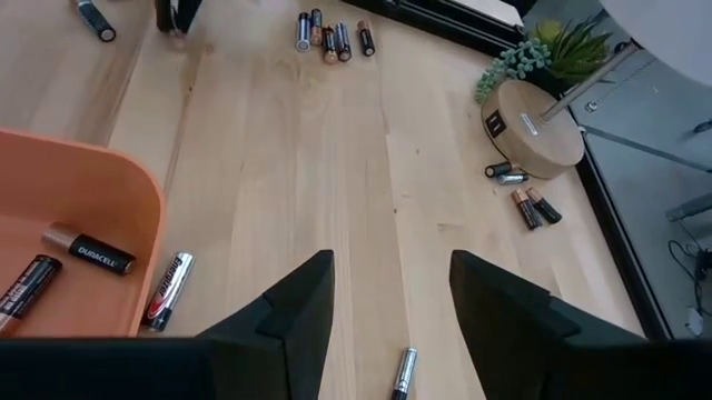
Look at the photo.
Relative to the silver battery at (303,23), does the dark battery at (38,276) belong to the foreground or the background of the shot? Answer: the foreground
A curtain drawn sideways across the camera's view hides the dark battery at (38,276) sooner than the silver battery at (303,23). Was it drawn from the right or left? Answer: left
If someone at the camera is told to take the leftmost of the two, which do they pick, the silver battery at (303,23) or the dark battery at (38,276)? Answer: the dark battery
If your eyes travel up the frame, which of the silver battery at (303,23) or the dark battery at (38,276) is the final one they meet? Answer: the silver battery
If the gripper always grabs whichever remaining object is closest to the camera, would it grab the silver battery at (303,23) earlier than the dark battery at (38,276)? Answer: no
